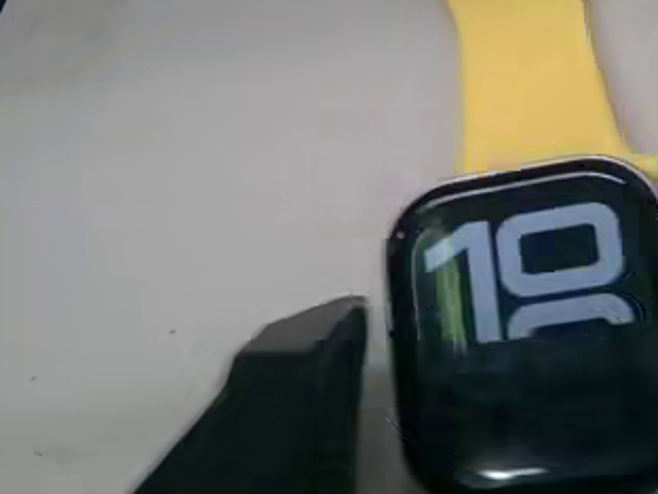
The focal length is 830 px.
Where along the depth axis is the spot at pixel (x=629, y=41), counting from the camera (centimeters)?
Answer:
12.1 centimeters.
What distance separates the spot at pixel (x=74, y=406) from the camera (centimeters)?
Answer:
11.8 centimeters.
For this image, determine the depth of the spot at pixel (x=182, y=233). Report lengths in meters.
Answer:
0.128 meters.
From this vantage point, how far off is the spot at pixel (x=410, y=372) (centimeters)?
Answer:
9.6 centimeters.
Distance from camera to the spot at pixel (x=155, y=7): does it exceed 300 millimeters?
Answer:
Nope.
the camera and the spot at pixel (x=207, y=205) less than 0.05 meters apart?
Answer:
Nope.
